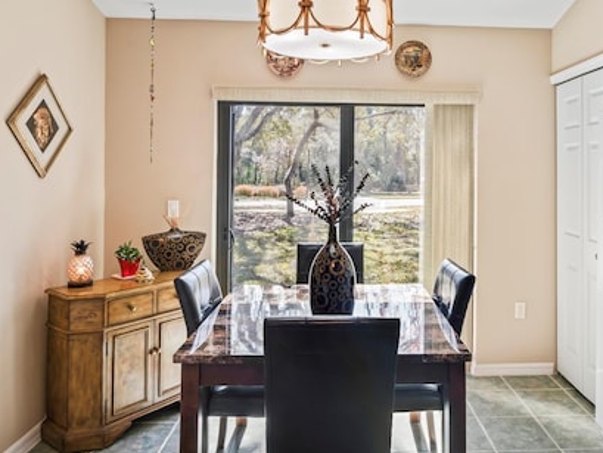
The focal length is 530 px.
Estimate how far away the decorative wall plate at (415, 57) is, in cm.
369.1
